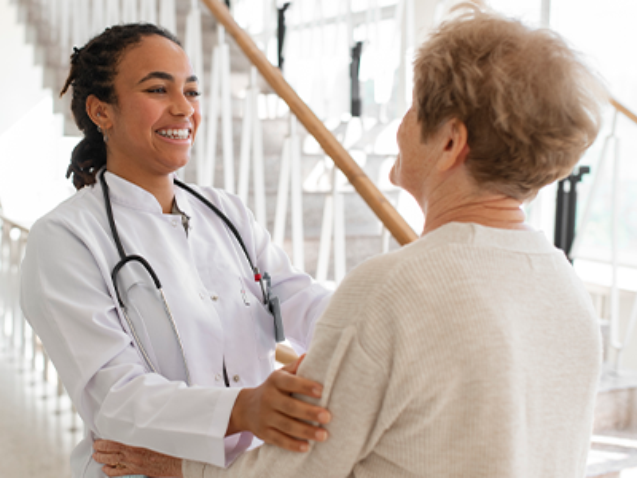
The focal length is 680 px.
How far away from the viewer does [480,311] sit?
749 mm

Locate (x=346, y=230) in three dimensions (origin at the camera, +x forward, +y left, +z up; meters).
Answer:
(3.21, -0.13, 0.04)

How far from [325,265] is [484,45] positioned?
5.55 ft

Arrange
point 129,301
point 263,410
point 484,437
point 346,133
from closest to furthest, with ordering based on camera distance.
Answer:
point 484,437 < point 263,410 < point 129,301 < point 346,133

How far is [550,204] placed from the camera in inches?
164

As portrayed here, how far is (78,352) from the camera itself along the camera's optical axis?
1.05 meters

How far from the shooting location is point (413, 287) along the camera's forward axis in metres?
0.75

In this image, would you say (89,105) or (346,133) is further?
(346,133)

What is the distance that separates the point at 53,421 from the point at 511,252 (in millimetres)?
2982

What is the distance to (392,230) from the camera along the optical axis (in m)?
1.83

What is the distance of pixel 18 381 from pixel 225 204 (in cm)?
290

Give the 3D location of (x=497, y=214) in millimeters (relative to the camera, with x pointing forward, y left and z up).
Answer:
(862, -222, 31)

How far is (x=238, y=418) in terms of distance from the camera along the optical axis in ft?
3.23

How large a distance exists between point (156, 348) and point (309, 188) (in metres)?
2.18

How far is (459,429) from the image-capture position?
750mm

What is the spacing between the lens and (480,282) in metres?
0.77

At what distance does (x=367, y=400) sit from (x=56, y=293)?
1.86ft

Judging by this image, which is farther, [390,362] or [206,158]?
[206,158]

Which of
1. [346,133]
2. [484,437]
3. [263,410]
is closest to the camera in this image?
[484,437]

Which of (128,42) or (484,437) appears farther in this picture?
(128,42)

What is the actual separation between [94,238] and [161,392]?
12.0 inches

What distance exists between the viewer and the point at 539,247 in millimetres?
854

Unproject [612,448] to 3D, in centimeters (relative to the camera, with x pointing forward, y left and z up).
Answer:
(255, -106, -76)
